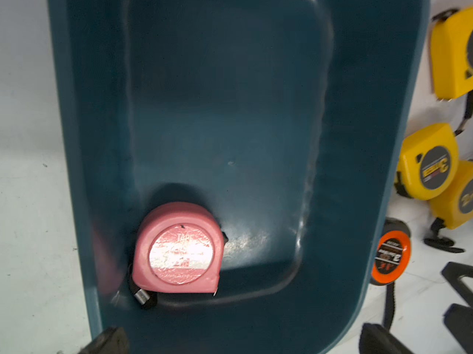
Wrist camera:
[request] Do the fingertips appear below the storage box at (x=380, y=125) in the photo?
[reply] Yes
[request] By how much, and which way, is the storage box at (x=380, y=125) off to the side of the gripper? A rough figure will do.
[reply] Right 86 millimeters
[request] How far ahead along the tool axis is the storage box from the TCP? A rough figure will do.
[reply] About 85 millimeters
